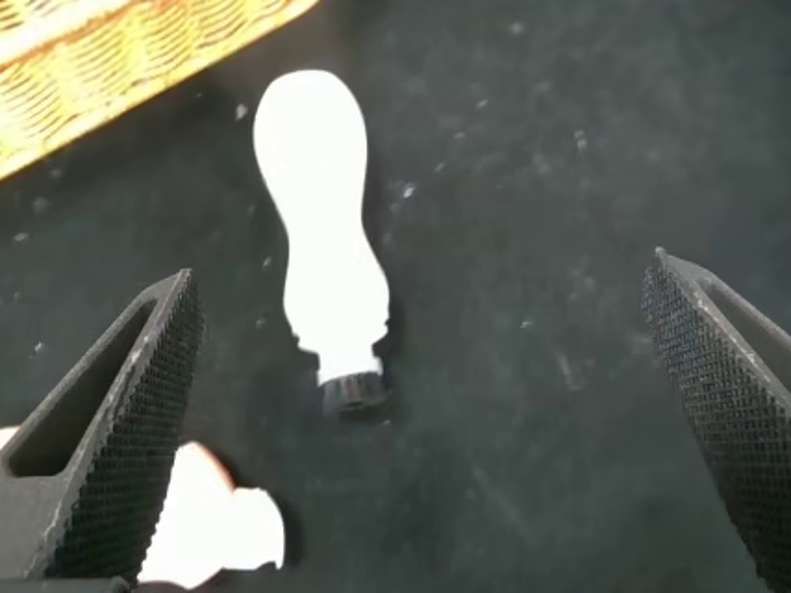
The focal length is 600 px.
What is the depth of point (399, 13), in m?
0.32
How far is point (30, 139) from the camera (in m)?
0.26
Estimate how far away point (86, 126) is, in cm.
27.8
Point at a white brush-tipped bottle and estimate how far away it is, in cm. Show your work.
Position in the image: (308, 121)
Edge pixels: (299, 71), (354, 405)
Size in pixels = √((354 - 299)² + (405 - 71)²) = 338 px
Physical size ≈ 14.7 cm
Depth = focal length × physical size / size in pixels = 600 × 14.7 / 338 = 26.1 cm
